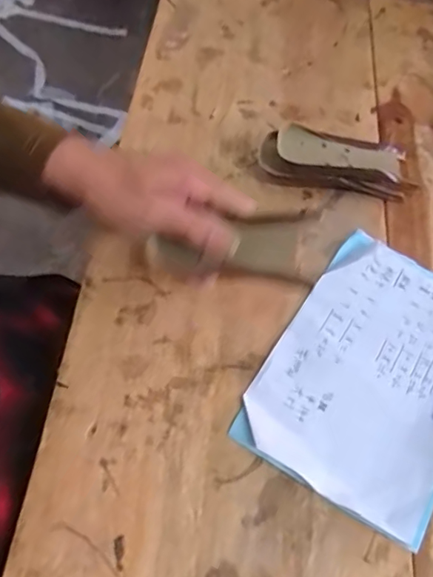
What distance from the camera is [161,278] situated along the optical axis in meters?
0.384

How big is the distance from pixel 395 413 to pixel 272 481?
9.4cm

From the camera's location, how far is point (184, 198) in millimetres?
322

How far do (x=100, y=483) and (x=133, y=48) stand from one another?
1.514 meters

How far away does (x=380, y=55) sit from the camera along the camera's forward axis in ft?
1.634

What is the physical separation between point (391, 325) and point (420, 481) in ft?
0.361

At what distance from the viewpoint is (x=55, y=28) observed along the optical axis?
163.9 cm

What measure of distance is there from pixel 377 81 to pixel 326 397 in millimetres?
325

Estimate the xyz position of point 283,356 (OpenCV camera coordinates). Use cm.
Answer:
(4.7, 4.8, 35.8)

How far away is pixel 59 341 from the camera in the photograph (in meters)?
0.451

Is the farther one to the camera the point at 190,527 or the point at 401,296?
the point at 401,296

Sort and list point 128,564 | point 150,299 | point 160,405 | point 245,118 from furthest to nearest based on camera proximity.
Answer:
1. point 245,118
2. point 150,299
3. point 160,405
4. point 128,564

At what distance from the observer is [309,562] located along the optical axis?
301mm

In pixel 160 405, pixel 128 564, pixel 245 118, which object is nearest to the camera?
pixel 128 564

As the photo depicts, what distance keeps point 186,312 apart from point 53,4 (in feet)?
5.450

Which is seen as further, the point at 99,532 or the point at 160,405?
the point at 160,405

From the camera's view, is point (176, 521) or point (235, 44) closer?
point (176, 521)

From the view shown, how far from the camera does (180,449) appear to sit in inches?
13.14

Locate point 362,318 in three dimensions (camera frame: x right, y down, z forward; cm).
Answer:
(10.9, 2.2, 37.6)

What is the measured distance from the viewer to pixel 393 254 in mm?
393

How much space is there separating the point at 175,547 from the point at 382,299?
0.223 metres

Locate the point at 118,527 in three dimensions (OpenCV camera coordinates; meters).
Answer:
(-0.058, 0.143, 0.312)

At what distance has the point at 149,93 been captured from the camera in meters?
0.482
